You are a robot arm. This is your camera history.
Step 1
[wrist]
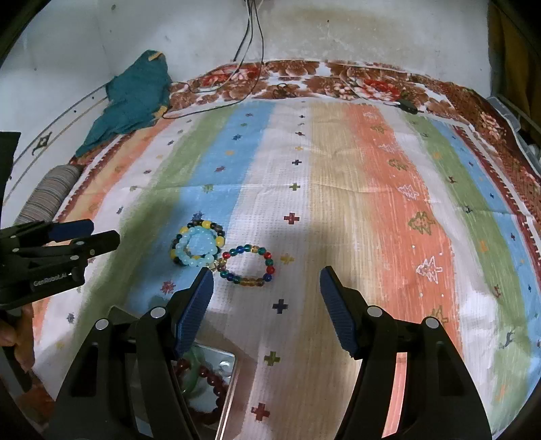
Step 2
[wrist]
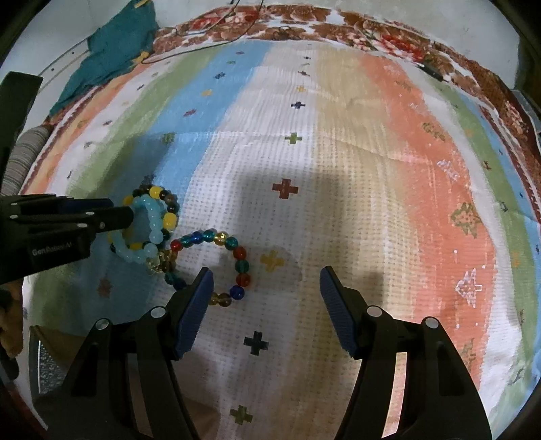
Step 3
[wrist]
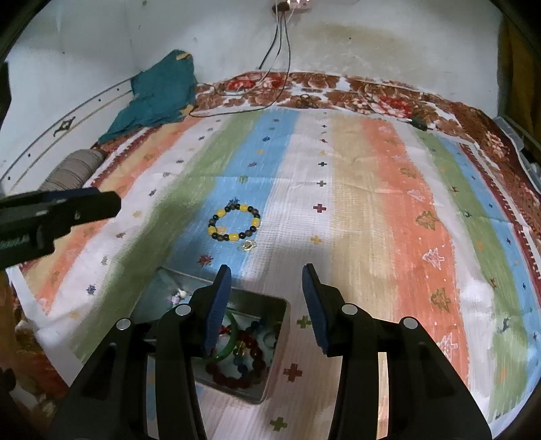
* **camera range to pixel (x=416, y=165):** 37.8 centimetres.
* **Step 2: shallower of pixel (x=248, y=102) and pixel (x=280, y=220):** Pixel (x=280, y=220).
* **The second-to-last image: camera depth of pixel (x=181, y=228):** 15.5 centimetres.
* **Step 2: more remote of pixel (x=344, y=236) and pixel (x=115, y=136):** Pixel (x=115, y=136).
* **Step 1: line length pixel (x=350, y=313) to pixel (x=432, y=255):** 22.7 centimetres.
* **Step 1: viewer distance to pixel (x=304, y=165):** 33.6 centimetres.
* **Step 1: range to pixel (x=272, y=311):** 20.0 centimetres.
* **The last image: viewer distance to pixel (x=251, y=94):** 74.5 centimetres.
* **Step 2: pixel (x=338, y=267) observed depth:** 13.3 centimetres.
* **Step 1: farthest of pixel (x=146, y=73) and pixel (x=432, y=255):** Pixel (x=146, y=73).
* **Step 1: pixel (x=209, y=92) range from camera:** 67.7 centimetres.
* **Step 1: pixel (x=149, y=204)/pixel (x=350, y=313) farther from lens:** Pixel (x=149, y=204).
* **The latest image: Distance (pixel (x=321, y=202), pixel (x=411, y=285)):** 18.4 centimetres.
